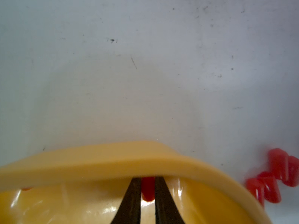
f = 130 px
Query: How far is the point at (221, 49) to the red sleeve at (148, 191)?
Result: Just about 121 millimeters.
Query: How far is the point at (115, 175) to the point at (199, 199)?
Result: Just about 72 millimeters.
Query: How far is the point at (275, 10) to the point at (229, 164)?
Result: Just about 130 millimeters.
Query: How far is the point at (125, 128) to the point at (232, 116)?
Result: Just about 91 millimeters.
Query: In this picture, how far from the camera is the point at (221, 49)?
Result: Roughly 105 millimeters from the viewpoint.
